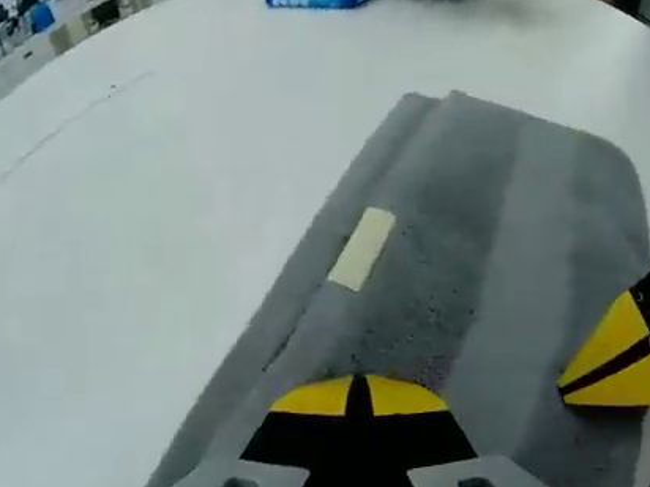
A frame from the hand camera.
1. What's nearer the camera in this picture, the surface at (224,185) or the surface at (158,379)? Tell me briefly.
The surface at (158,379), I think.
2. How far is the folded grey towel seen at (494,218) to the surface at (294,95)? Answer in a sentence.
It comes to 0.185 m.
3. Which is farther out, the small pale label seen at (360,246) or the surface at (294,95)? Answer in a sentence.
The surface at (294,95) lies farther out.
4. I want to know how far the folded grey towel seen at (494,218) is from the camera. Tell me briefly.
0.158 m or so.
